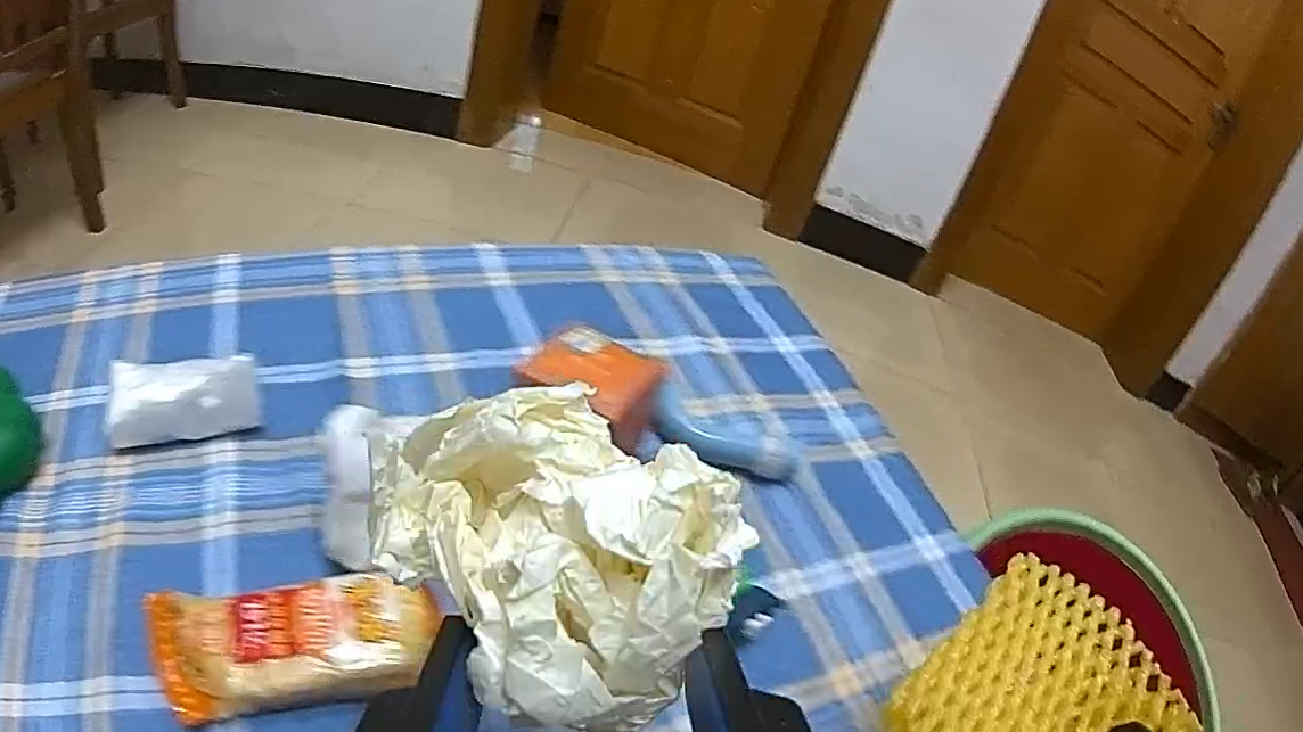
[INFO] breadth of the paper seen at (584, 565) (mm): 44
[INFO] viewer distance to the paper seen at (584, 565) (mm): 105
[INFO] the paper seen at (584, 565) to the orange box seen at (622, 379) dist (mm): 168
